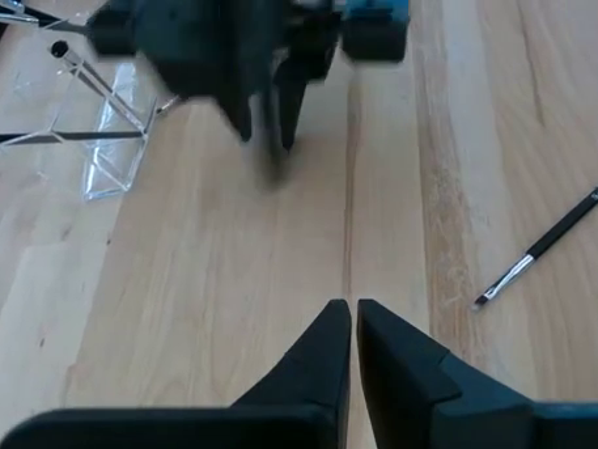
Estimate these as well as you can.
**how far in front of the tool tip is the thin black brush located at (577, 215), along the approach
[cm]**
10.7

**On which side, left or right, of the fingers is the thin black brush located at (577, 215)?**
right

